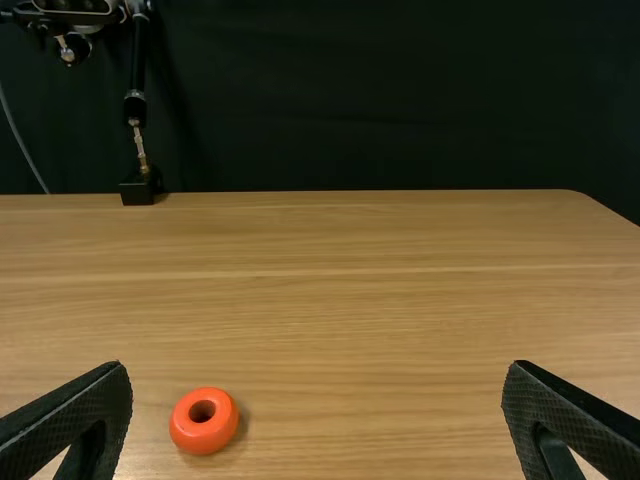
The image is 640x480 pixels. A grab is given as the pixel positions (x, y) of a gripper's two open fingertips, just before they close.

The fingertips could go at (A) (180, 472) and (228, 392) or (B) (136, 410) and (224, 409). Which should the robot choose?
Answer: A

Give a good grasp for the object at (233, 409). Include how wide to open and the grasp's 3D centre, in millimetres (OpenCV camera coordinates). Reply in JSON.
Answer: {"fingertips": [[154, 446], [254, 411]], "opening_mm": 66, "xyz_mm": [-71, 124, 256]}

